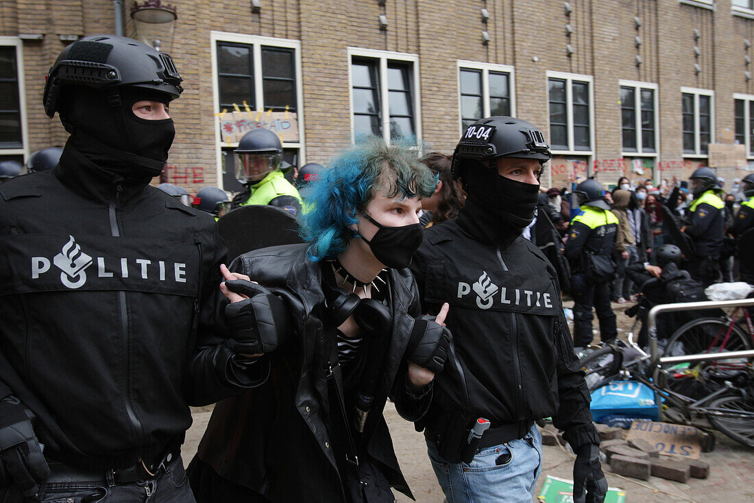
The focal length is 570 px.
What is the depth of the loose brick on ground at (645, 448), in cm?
432.4
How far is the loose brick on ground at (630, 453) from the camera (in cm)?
420.3
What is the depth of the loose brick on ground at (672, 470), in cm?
402.7
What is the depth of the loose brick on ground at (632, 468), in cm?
405.5
